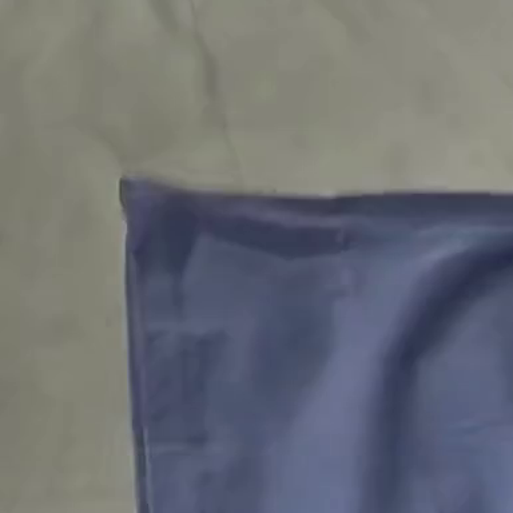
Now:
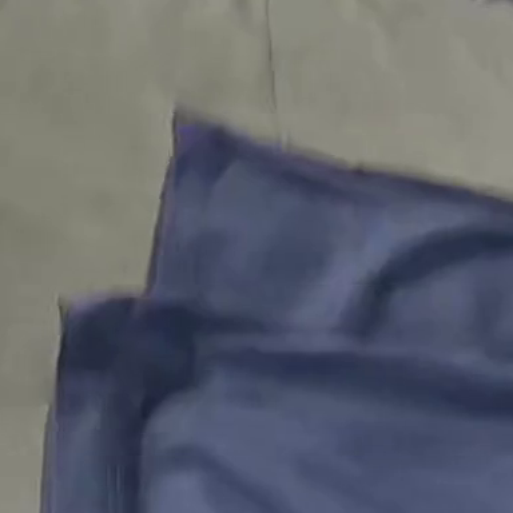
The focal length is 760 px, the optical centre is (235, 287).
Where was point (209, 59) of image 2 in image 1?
[144, 91]
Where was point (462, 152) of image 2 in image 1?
[444, 141]
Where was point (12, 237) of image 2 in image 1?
out of view
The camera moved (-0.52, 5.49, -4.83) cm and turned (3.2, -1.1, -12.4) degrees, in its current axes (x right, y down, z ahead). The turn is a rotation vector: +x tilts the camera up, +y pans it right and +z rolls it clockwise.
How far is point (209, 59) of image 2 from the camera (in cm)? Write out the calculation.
Same point in image 1: (144, 91)
Lens distortion: too large to triangulate
Depth ~ 50.1 cm
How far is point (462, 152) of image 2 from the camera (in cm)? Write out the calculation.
Same point in image 1: (444, 141)
Lens distortion: too large to triangulate
Depth ~ 47.6 cm
